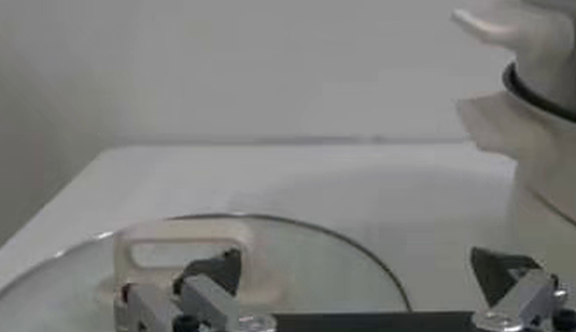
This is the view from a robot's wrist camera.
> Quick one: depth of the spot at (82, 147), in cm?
72.1 cm
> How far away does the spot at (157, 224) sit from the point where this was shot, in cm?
35.6 cm
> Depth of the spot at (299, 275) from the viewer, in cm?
42.2 cm
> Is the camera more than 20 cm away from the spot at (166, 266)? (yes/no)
Yes
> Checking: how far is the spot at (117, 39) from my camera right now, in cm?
66.5 cm
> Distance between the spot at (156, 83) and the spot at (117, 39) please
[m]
0.065 m
